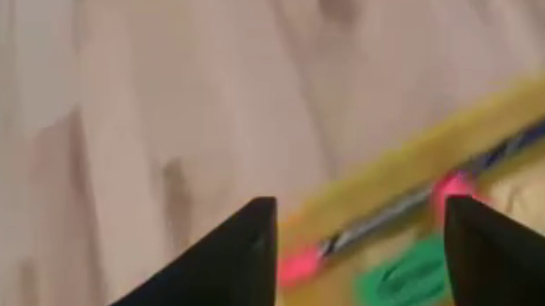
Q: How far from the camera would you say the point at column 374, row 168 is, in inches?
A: 8.8 inches
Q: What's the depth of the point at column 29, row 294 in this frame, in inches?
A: 12.1 inches
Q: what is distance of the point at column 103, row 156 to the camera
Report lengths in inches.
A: 11.9 inches
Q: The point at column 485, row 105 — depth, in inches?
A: 8.1 inches
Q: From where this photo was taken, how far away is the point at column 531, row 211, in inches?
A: 7.5 inches
